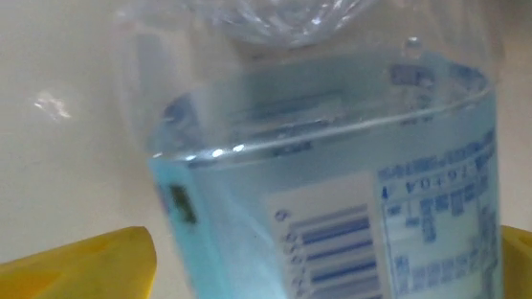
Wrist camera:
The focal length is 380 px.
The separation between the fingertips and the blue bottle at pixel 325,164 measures 4.7 cm.
